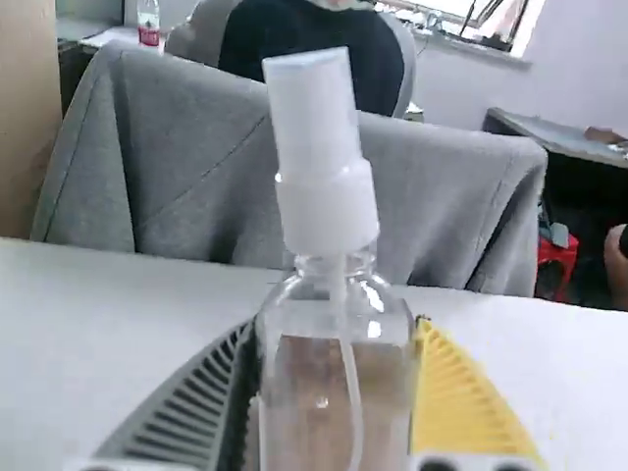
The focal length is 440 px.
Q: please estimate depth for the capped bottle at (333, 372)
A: Approx. 10.3 cm.
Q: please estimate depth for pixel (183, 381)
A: Approx. 9.4 cm.
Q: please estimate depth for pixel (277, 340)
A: Approx. 10.8 cm.
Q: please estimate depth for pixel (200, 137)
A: Approx. 41.8 cm.
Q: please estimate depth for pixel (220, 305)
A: Approx. 40.8 cm.
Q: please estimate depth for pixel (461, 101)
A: Approx. 218.2 cm.
